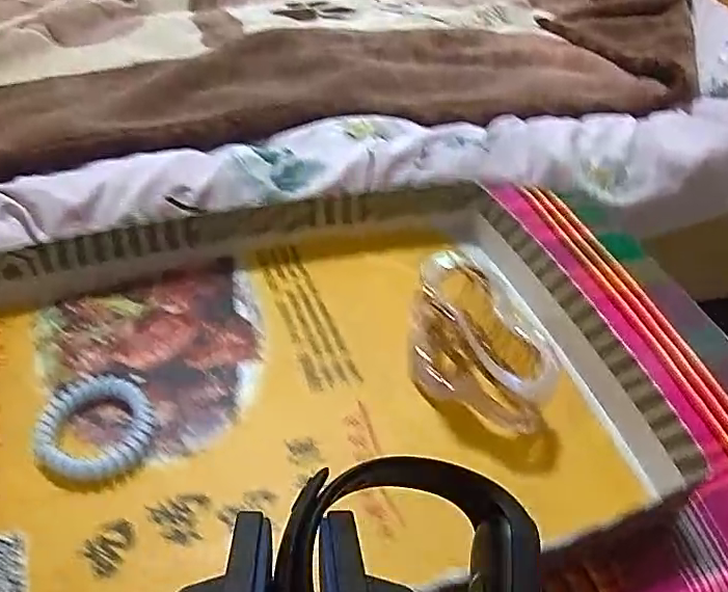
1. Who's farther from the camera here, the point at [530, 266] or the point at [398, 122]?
point at [398, 122]
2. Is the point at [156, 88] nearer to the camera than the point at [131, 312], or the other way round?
point at [131, 312]
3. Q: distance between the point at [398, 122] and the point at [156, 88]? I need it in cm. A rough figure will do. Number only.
28
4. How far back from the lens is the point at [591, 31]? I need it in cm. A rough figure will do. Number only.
104
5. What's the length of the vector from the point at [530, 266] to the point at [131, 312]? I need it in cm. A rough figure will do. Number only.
22
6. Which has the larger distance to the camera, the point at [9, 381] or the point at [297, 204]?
point at [297, 204]
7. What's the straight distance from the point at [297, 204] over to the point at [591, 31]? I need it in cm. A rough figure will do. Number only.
93
